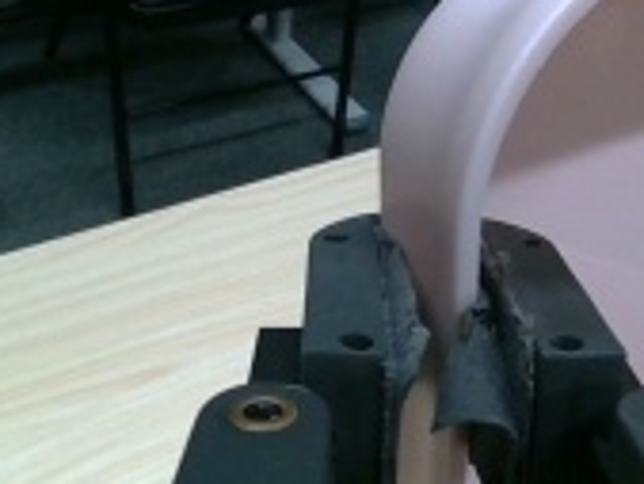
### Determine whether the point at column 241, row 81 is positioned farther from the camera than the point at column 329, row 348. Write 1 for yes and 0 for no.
1

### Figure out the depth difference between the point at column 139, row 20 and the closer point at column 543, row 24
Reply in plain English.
Something like 111.5cm.

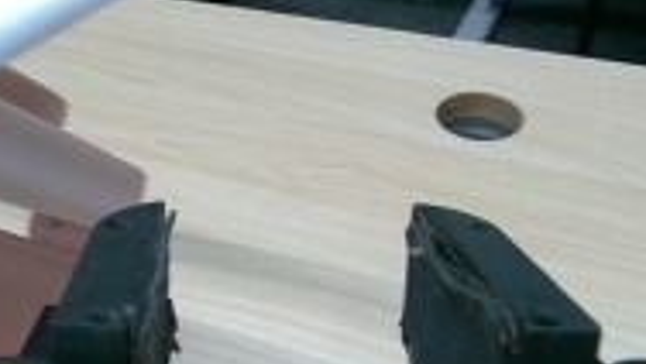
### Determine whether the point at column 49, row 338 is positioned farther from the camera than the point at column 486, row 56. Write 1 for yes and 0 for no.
0

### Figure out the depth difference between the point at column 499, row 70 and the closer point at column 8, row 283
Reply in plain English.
Something like 28.3cm.

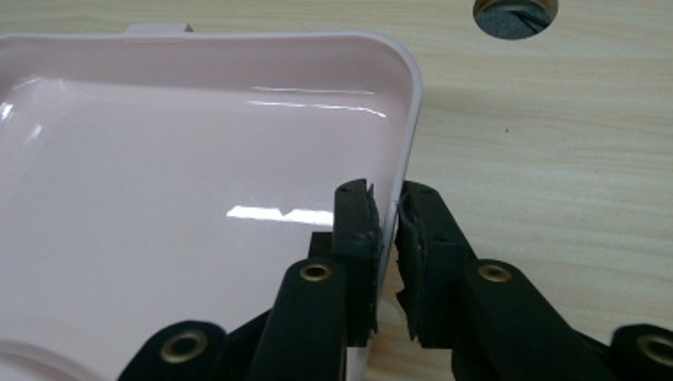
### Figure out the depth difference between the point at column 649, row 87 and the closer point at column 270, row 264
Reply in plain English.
Something like 3.3cm.

